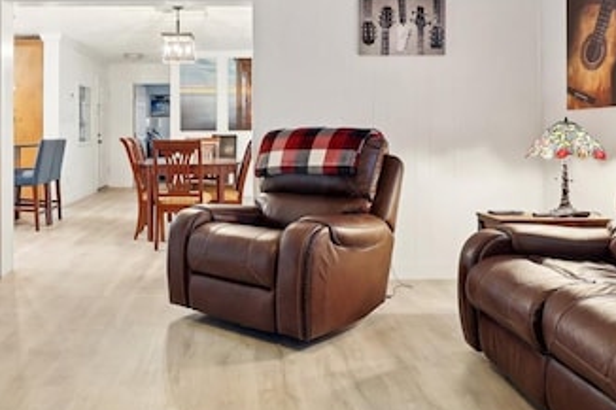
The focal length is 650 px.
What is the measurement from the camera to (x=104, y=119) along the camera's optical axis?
10995 mm

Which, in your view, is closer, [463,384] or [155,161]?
[463,384]

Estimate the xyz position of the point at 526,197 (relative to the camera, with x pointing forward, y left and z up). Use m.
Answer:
(4.72, -1.50, 0.07)

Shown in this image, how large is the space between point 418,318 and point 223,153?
258 inches

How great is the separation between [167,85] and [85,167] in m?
2.49

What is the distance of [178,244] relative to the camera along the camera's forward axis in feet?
11.2

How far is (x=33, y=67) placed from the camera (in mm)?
8180

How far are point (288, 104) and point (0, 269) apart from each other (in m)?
2.31

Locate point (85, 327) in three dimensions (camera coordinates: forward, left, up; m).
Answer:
(3.38, 1.17, -0.64)

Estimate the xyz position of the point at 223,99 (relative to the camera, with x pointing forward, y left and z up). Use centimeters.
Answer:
(971, 130, 162)

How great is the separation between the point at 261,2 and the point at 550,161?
2250mm

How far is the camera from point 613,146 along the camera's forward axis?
383 centimetres

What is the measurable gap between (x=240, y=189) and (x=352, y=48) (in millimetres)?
1942

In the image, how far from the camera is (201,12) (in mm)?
6955

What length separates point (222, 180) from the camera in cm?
583

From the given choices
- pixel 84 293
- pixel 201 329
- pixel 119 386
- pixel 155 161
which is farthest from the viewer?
pixel 155 161

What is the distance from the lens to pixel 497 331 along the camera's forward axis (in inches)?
107

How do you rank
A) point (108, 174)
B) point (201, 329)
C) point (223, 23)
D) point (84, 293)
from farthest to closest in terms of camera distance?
point (108, 174)
point (223, 23)
point (84, 293)
point (201, 329)

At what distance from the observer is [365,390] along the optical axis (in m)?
2.68

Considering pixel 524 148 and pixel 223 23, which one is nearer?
pixel 524 148

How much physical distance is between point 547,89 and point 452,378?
251cm

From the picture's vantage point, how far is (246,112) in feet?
31.9
